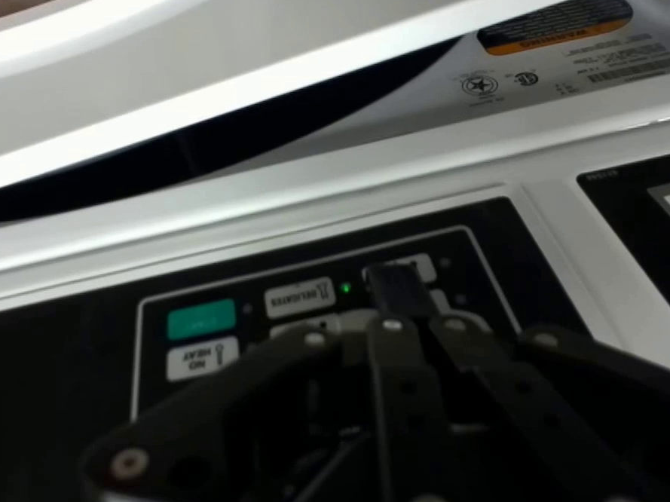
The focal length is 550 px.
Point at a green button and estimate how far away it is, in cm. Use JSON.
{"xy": [206, 319], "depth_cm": 19.0}
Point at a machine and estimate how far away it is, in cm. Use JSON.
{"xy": [504, 85], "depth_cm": 27.9}
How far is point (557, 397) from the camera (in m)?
0.10
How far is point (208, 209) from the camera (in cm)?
22.3
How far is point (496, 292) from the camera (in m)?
0.18
